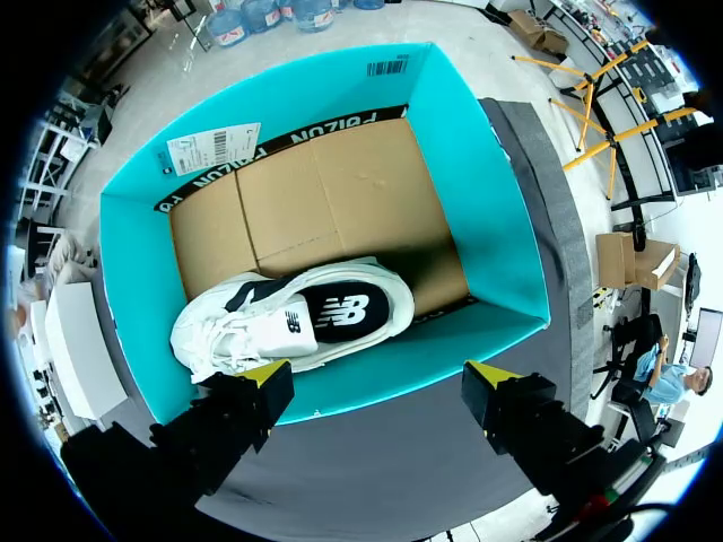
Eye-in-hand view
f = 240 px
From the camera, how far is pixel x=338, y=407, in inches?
~5.9 inches

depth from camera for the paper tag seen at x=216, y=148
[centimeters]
~19.5 centimeters

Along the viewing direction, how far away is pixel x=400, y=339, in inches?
~9.5 inches

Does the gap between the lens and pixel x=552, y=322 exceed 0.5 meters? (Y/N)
N

